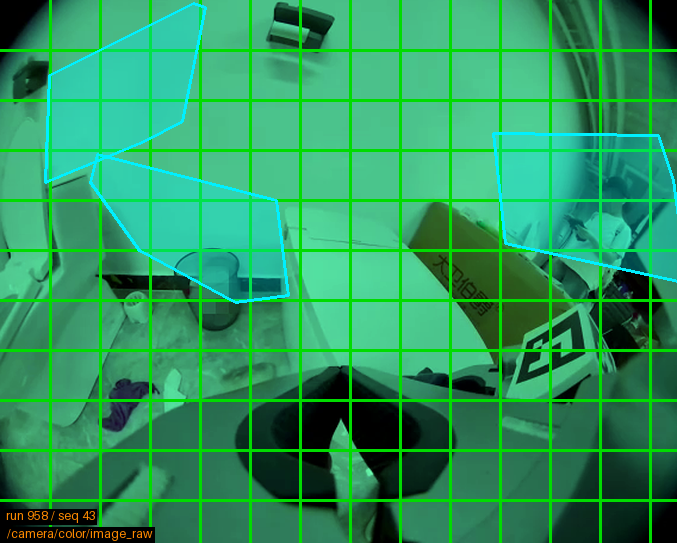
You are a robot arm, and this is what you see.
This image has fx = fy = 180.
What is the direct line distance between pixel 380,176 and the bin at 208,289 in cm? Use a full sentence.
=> Going straight from pixel 380,176 to the bin at 208,289 covers 77.2 centimeters.
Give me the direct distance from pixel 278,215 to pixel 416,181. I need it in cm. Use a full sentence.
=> Between pixel 278,215 and pixel 416,181, the distance is 63.2 centimeters.
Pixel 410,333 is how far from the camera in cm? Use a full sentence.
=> The estimated depth of pixel 410,333 from the camera is 29.5 centimeters.
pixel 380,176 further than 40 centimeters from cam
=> yes
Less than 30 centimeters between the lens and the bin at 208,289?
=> no
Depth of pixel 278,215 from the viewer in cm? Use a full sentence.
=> Measured from the camera, pixel 278,215 is 68.6 centimeters away.
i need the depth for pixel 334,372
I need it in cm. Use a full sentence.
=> The distance from the camera to pixel 334,372 comes out to 9.6 centimeters.
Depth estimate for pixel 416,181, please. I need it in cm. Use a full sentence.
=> The range from the camera to pixel 416,181 is 74.9 centimeters.
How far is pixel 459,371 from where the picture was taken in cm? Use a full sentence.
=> In this image, the depth of pixel 459,371 is roughly 17.3 centimeters.
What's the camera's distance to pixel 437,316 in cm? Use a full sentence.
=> The z-distance from the camera to pixel 437,316 is 35.4 centimeters.
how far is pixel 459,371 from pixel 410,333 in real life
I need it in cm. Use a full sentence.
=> The estimated distance from pixel 459,371 to pixel 410,333 is 12.4 centimeters.
